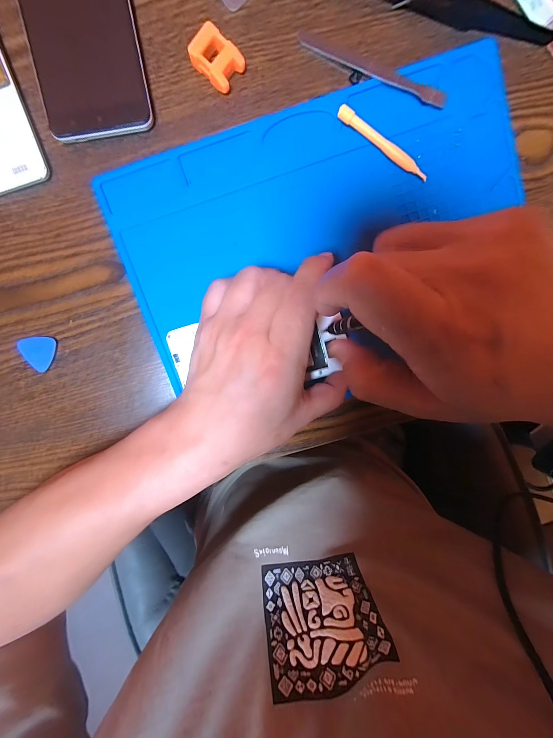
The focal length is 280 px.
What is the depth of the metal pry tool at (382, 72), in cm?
20.8
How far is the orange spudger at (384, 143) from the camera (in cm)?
21.2
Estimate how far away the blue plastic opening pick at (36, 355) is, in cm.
23.1
